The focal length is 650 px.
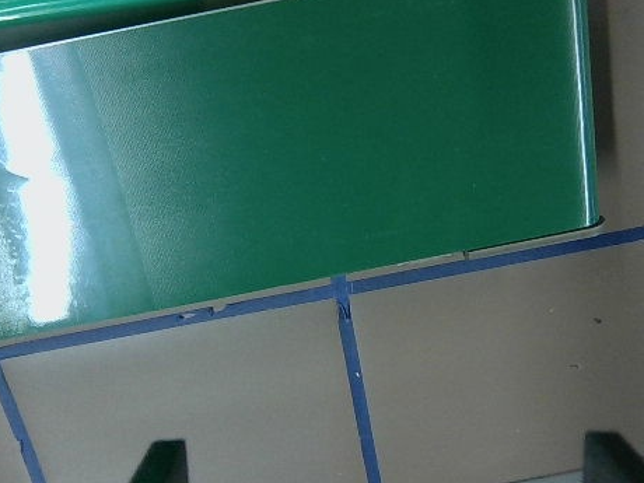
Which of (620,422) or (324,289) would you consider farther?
(620,422)

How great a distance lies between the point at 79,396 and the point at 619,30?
1.417 ft

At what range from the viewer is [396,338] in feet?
1.506

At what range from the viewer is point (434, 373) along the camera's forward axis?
471 mm

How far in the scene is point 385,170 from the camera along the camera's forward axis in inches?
13.47

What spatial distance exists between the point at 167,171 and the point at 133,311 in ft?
0.272

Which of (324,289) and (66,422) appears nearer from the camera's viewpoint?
(324,289)

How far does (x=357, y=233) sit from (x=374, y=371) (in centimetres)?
15.2

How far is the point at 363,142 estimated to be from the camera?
0.337 m

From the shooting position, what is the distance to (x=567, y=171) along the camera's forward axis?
1.134 feet

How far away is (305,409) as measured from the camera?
47.7 cm

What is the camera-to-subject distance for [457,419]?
0.486 metres

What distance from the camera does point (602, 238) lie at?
0.439 m

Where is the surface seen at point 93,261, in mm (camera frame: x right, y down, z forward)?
(-124, 10, 354)

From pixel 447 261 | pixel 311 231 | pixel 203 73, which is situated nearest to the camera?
pixel 203 73

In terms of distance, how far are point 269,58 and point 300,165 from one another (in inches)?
2.24

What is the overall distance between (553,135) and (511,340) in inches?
7.06

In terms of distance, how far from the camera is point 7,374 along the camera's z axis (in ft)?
1.494

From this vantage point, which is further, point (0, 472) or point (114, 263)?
point (0, 472)

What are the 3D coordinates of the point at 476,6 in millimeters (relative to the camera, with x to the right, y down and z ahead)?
(76, -116, 315)

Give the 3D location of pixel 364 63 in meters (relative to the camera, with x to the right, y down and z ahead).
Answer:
(0.021, -0.089, 0.323)

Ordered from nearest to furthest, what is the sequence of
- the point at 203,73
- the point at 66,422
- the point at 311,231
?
the point at 203,73, the point at 311,231, the point at 66,422

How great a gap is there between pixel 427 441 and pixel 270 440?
0.385 ft
